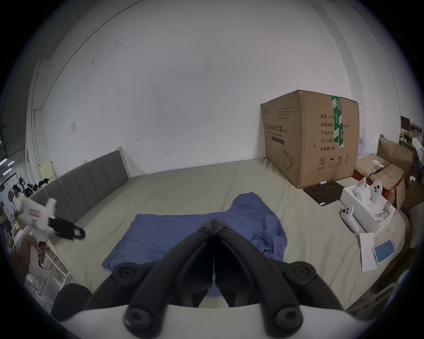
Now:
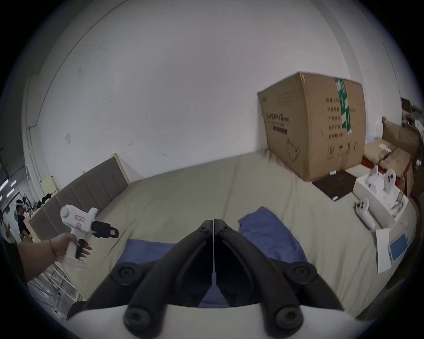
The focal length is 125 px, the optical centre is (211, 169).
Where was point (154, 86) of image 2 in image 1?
[164, 87]
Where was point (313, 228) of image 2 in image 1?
[300, 228]
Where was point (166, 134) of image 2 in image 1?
[171, 134]
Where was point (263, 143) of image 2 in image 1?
[262, 151]
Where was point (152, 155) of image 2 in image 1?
[155, 153]
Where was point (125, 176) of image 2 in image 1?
[126, 170]
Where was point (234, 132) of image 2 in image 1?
[236, 139]
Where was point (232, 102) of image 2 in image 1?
[236, 111]
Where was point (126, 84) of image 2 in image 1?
[138, 82]
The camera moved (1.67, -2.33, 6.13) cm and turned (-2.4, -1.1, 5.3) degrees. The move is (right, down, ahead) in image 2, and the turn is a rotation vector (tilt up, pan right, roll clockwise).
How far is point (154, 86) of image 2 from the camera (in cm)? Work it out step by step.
Same point in image 1: (164, 87)
Lens distortion: too large to triangulate
Estimated depth ≈ 86.1 cm
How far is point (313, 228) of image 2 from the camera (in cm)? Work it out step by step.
Same point in image 1: (300, 228)
Lens distortion: too large to triangulate
Estimated depth ≈ 27.9 cm
